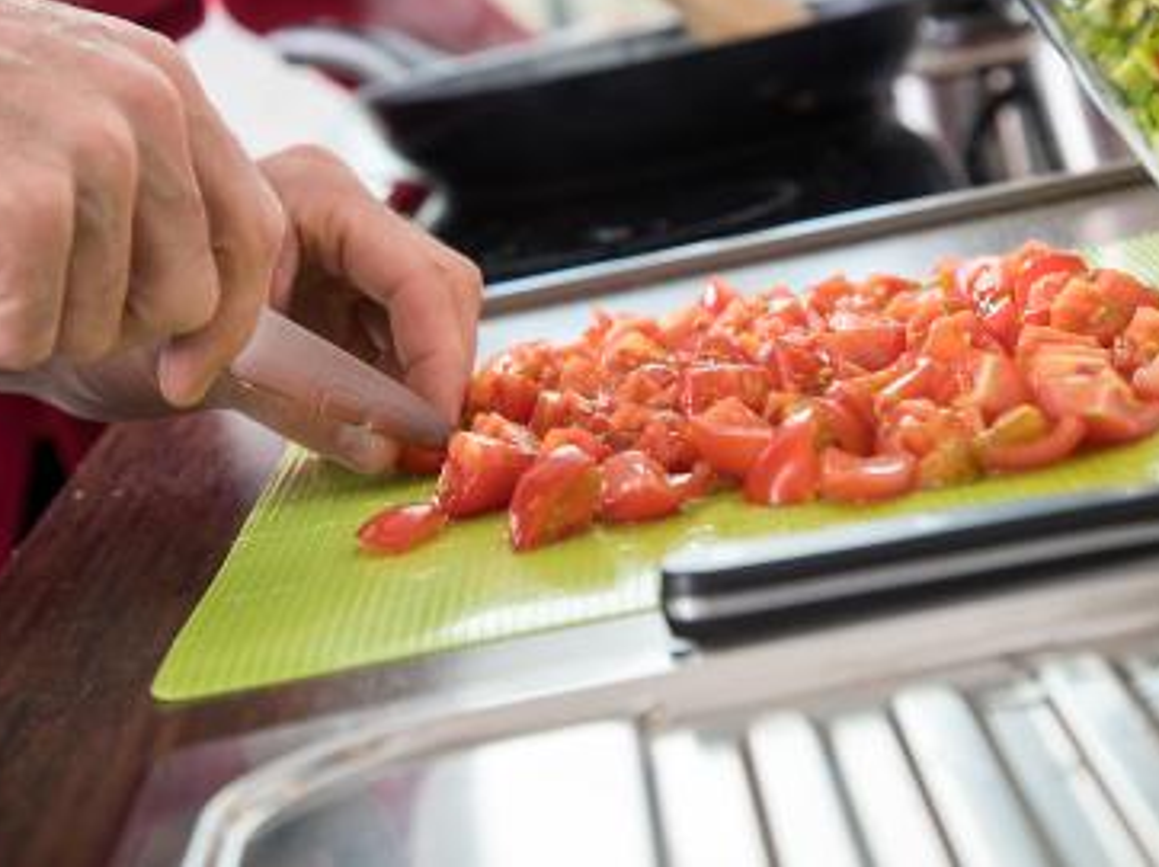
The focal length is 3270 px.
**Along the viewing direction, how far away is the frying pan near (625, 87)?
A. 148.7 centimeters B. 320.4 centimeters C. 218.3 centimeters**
A

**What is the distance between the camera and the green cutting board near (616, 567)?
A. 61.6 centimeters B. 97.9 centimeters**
B

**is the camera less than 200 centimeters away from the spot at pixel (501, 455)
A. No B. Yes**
B

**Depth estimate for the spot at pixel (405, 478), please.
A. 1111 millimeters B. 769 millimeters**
A

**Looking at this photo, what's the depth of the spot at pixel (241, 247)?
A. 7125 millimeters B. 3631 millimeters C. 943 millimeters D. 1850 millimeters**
C

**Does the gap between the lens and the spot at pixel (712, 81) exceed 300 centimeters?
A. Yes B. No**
B

